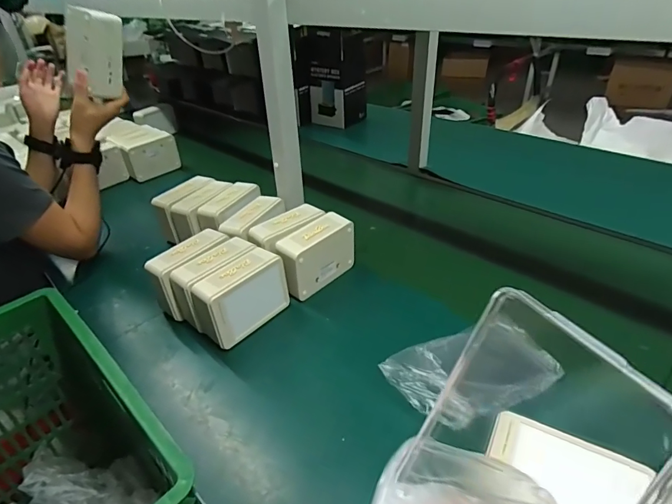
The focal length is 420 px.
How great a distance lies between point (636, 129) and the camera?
171.9 centimetres

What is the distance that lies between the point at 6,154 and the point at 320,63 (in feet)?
3.042

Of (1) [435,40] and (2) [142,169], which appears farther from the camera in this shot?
(2) [142,169]

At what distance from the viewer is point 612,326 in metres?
0.672

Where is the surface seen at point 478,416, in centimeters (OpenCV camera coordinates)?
(17.4, 20.3, 52.2)

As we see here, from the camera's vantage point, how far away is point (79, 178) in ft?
2.471

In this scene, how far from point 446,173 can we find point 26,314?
1144 millimetres

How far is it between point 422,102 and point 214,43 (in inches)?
33.06

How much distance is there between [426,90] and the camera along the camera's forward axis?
98.7 centimetres

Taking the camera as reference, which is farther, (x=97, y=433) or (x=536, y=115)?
(x=536, y=115)

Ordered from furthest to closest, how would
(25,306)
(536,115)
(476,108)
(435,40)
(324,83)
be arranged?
(476,108) → (536,115) → (324,83) → (435,40) → (25,306)

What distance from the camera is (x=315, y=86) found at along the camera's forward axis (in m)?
1.349

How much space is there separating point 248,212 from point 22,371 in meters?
0.542

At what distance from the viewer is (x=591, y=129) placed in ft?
6.110

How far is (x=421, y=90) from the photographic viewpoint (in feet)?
3.221

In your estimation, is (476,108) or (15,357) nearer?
(15,357)

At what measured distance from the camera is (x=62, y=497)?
63.0 cm

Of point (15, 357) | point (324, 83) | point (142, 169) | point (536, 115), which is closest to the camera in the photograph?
point (15, 357)

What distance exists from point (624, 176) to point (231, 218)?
1.090 metres

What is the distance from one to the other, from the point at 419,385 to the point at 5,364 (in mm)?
756

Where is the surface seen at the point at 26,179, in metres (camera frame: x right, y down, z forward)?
(-0.519, -0.121, 0.670)

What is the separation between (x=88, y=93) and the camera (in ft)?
2.248

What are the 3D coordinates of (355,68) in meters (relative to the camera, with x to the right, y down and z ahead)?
(0.057, -0.572, 1.295)
